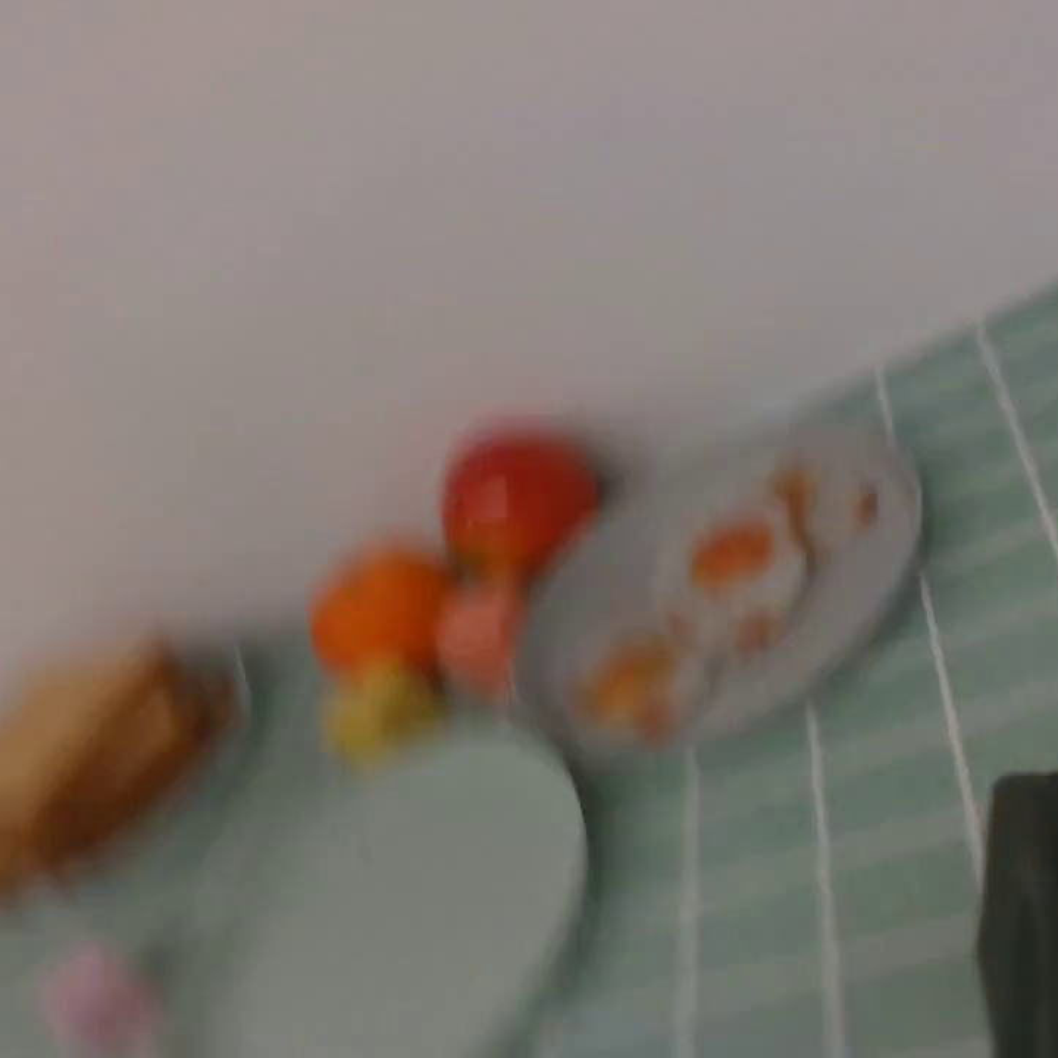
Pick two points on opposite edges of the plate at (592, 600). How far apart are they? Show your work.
Physical size: about 17.7 cm
Edge pixels: (515, 689), (920, 505)
Apparent size = sqrt((920 - 515)^2 + (689 - 505)^2) = 445 px
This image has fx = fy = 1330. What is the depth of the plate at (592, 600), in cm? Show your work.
Depth = focal length * physical size / apparent size = 1330 * 17.7 / 445 = 52.9 cm
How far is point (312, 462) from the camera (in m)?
0.67
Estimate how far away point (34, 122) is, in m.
0.55
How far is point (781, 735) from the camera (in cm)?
47.1
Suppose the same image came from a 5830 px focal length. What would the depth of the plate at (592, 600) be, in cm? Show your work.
Depth = focal length * physical size / apparent size = 5830 * 17.7 / 445 = 231.9 cm
